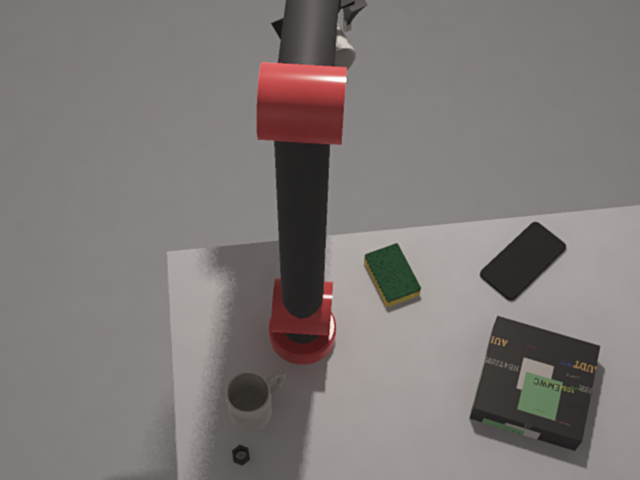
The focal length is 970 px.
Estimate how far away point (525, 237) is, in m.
1.693
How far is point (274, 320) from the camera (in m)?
1.475
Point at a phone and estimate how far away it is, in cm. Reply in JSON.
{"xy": [522, 261], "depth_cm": 166.8}
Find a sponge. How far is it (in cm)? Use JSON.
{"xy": [392, 275], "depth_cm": 162.9}
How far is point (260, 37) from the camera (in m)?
2.896
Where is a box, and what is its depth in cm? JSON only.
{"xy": [536, 383], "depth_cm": 151.4}
